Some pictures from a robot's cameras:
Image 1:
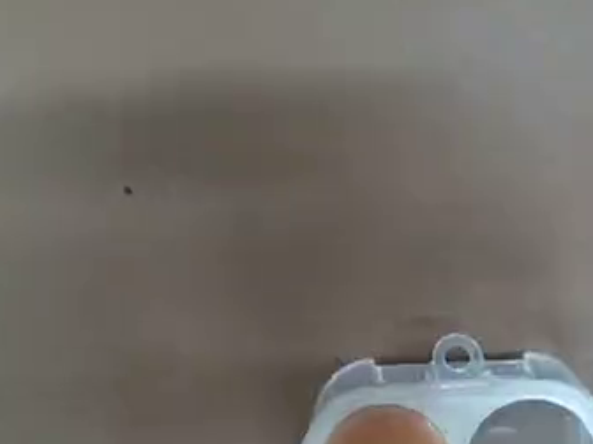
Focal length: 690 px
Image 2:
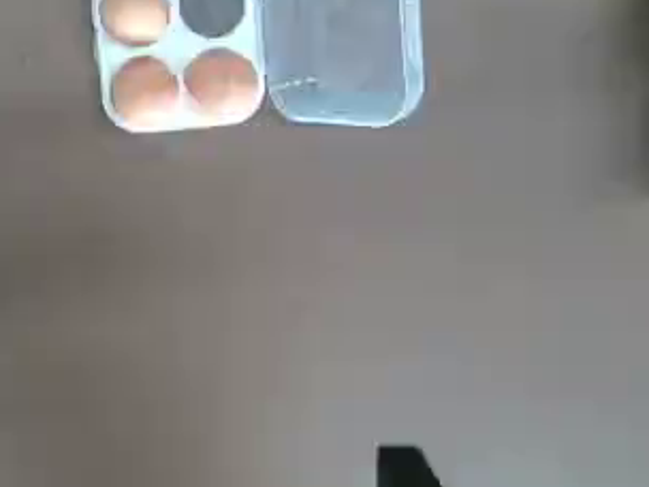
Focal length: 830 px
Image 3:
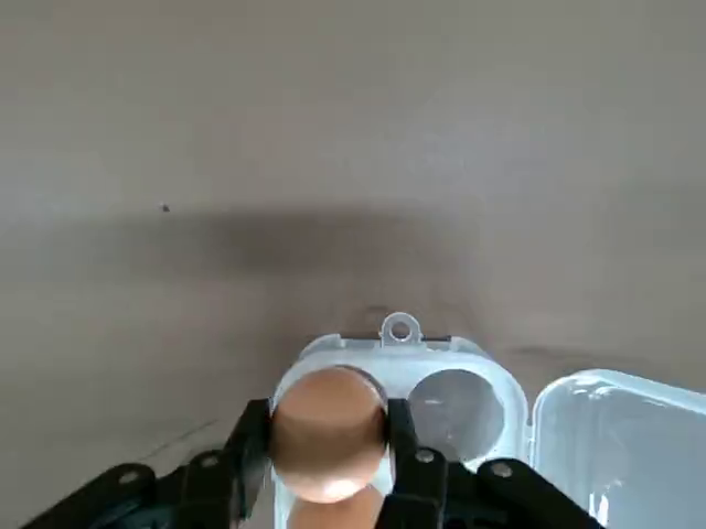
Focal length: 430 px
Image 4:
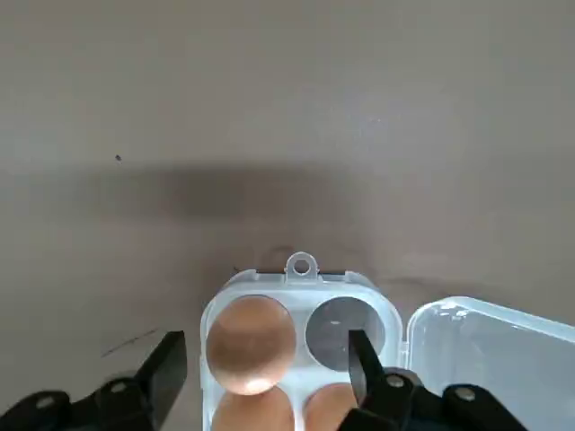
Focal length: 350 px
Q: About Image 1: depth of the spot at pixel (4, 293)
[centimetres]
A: About 24.8 cm from the camera.
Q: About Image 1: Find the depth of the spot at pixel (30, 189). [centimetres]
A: That's 24.0 cm.
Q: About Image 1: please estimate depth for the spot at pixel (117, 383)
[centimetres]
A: I'd estimate 25.0 cm.
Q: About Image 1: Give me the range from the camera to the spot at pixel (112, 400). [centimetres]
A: Depth: 25.1 cm.
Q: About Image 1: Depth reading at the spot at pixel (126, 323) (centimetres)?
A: Roughly 24.5 cm.
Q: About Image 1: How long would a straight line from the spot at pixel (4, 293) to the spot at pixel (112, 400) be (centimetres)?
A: Looks like 5.4 cm.
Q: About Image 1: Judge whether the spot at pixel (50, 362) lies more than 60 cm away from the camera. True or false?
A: False
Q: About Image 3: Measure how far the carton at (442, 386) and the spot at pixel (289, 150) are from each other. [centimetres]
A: ~12.3 cm
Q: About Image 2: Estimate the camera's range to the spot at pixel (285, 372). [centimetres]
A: About 60.3 cm.
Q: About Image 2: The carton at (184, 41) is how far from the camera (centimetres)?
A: 49.7 cm, roughly.
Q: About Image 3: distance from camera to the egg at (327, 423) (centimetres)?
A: I'd say 14.4 cm.
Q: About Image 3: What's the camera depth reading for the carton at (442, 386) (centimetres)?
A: Roughly 17.9 cm from the viewpoint.
